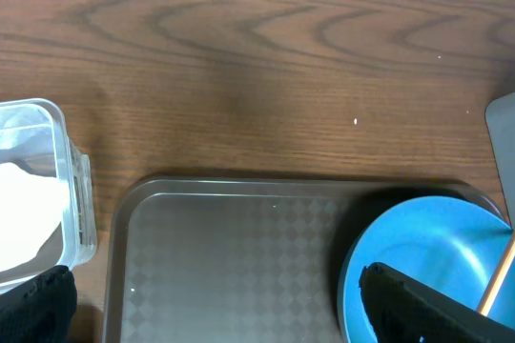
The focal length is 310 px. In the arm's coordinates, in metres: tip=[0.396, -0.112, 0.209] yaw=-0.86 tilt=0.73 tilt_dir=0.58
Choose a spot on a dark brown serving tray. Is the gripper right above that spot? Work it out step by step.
Dark brown serving tray: at (229, 247)
Going straight down, the gripper lands at: (189, 265)
Gap right in the picture: about 0.039 m
Gap up in the picture: about 0.016 m
Picture right, in the arm's axes = (cos(yaw), sin(yaw)) = (cos(-0.86), sin(-0.86)) = (0.652, -0.758)
Picture up, in the arm's axes = (-sin(yaw), cos(yaw)) = (0.758, 0.652)
Move = gap right * picture right + gap up * picture up = 0.039 * (0.652, -0.758) + 0.016 * (0.758, 0.652) = (0.038, -0.019) m
Target = tip + move = (0.396, -0.112) + (0.038, -0.019) = (0.434, -0.131) m
Distance to move = sqrt(0.038^2 + (-0.019)^2) = 0.042 m
Lined up (within 0.02 m)? 0.042 >= 0.02, so no
